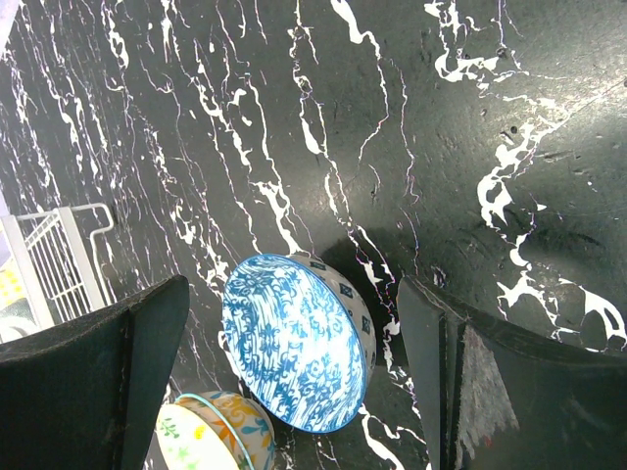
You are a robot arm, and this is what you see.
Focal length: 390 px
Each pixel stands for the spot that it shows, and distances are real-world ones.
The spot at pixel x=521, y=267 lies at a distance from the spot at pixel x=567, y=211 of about four centimetres.
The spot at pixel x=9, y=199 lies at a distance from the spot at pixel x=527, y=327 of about eighty-nine centimetres.
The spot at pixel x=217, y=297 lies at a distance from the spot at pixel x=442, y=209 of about twenty-four centimetres.
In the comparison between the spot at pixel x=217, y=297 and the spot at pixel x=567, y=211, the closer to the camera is the spot at pixel x=567, y=211.
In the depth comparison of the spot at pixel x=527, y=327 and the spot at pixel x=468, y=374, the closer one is the spot at pixel x=468, y=374.
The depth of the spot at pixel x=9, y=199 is seventy-four centimetres.
